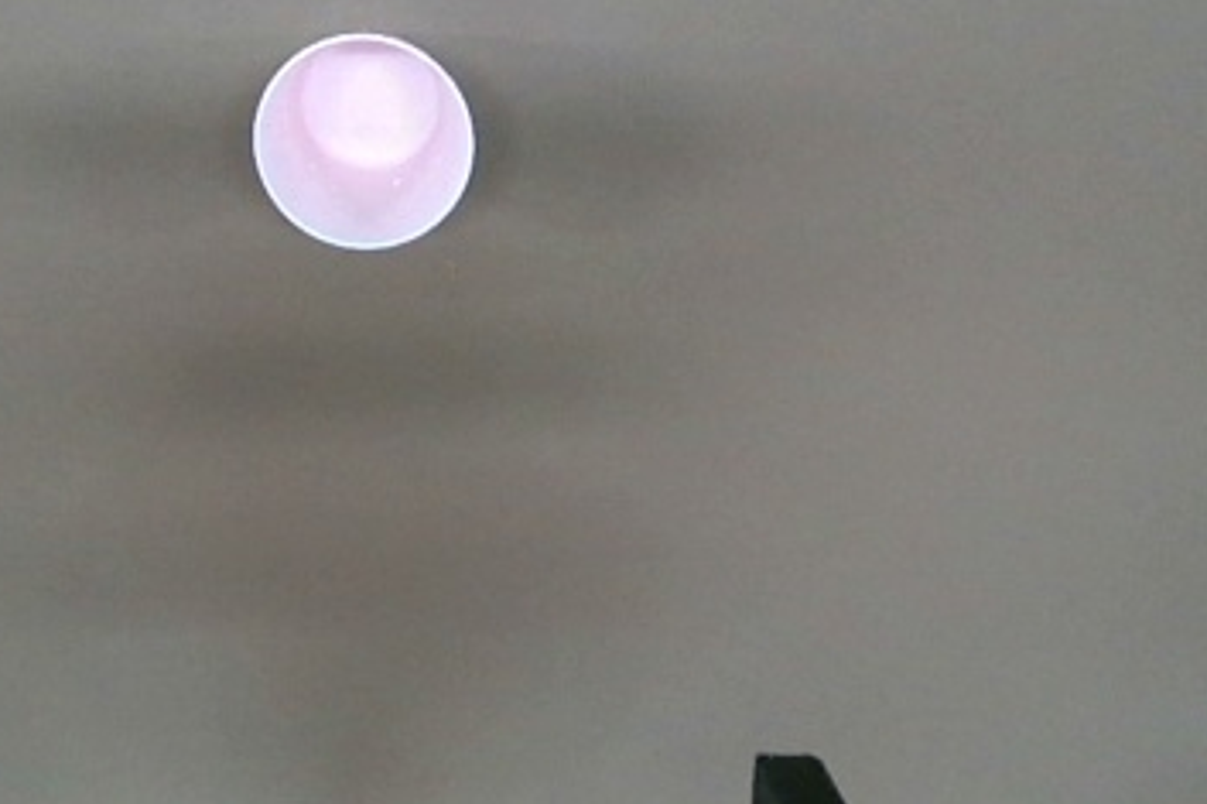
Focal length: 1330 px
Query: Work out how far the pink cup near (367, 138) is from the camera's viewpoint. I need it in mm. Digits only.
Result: 528
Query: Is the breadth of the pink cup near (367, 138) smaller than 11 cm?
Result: yes
